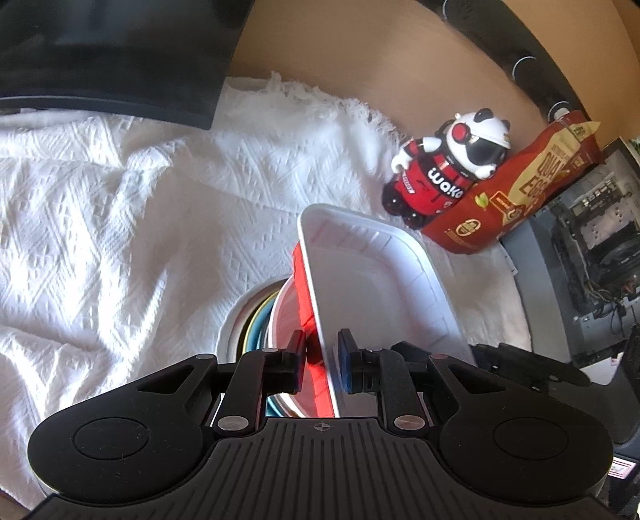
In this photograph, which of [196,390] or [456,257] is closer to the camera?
[196,390]

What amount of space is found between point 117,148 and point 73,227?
0.311ft

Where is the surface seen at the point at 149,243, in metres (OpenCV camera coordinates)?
(-0.168, -0.020, 0.256)

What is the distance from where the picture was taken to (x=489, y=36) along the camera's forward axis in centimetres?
27.1

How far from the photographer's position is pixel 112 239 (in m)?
0.228

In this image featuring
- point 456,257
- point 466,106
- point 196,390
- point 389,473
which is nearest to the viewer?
point 389,473

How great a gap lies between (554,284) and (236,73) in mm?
699

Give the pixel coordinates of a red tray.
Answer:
(305, 303)

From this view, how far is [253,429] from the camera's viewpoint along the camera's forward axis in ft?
0.190

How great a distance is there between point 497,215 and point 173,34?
502mm

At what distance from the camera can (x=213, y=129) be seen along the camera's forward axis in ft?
1.083

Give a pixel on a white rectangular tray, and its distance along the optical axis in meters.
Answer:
[372, 288], 0.220 meters

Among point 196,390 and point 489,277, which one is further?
point 489,277

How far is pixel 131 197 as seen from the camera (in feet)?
0.812

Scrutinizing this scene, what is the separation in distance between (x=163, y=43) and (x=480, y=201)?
0.477m

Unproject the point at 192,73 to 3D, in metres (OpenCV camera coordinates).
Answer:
(-0.126, -0.186, 0.228)

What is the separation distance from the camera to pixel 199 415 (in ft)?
0.224

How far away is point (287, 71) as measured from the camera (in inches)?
14.13

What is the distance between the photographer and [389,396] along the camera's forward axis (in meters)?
0.070
